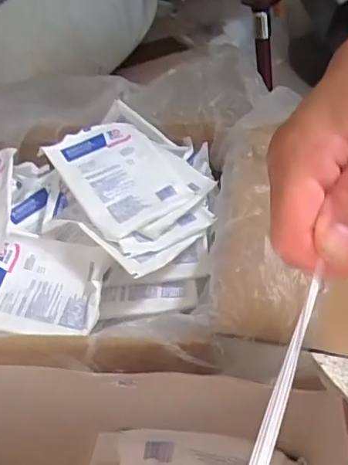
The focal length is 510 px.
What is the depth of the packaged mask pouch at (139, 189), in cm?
68.7
